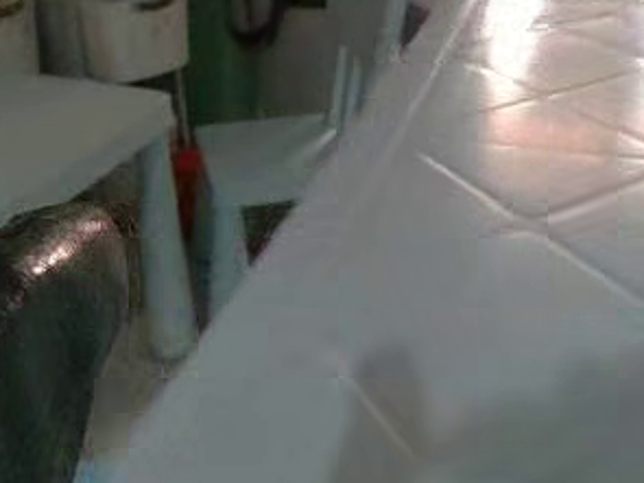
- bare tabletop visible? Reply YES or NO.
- YES
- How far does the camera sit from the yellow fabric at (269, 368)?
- I don't see any yellow fabric in this image.
